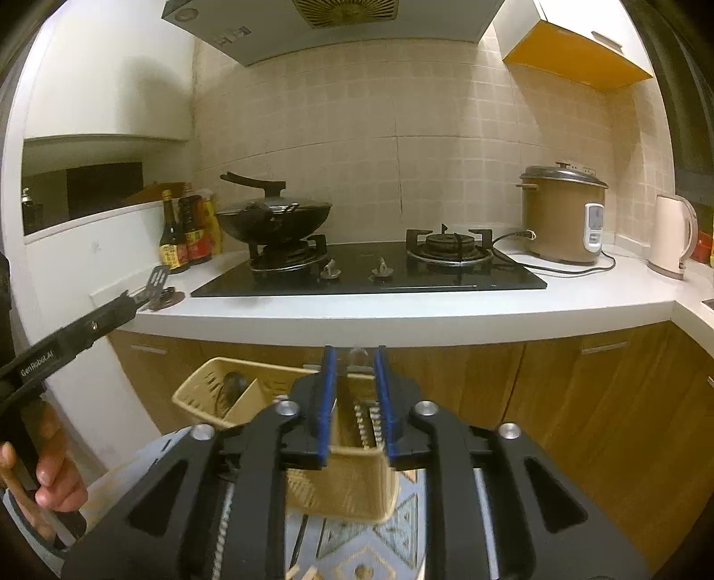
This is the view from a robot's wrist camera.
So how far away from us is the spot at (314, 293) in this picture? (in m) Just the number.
0.482

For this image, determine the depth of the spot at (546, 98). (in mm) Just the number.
647

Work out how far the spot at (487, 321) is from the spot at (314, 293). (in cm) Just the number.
29.0

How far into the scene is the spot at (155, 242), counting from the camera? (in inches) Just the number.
29.3

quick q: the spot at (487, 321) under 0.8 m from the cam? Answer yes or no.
Yes.

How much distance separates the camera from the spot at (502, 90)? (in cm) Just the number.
67.8

